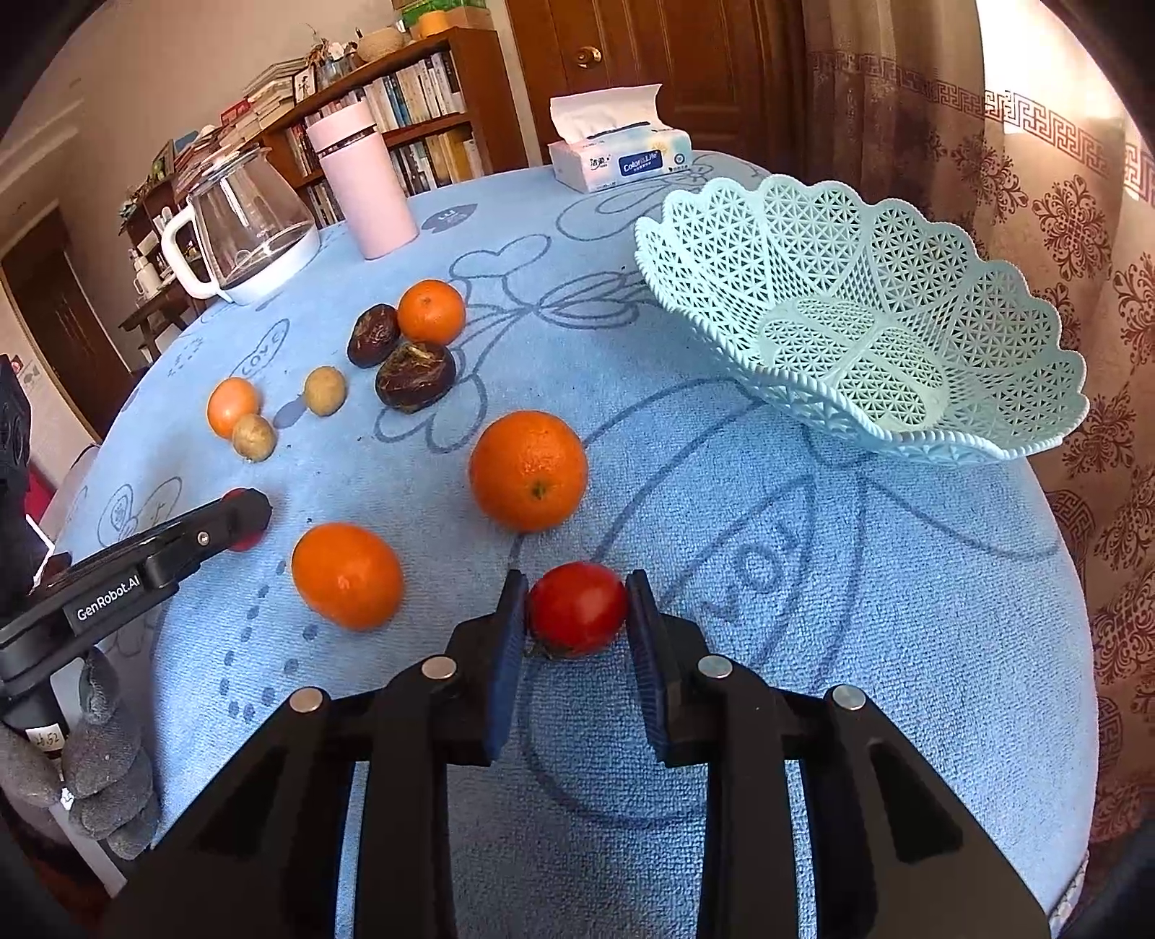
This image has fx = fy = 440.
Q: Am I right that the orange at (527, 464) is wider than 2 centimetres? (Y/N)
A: Y
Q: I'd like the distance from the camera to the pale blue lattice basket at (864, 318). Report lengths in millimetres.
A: The camera is 190 millimetres from the pale blue lattice basket at (864, 318).
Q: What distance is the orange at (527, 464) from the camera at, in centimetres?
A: Depth: 13.2 centimetres.
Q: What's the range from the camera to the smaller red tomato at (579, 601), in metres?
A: 0.113 metres, roughly.
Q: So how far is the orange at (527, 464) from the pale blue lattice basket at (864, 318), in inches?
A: Approximately 7.7 inches.
